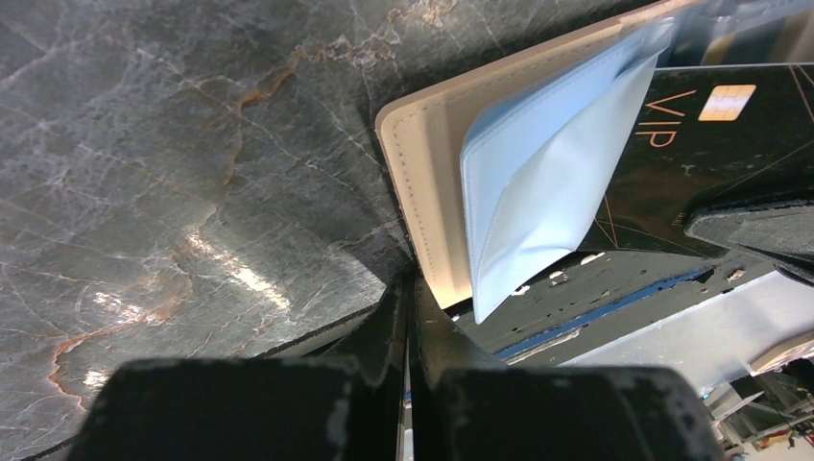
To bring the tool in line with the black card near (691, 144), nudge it right.
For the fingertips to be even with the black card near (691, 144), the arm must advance 1.2 cm.
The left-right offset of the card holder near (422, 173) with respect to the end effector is 0.4 cm to the right.
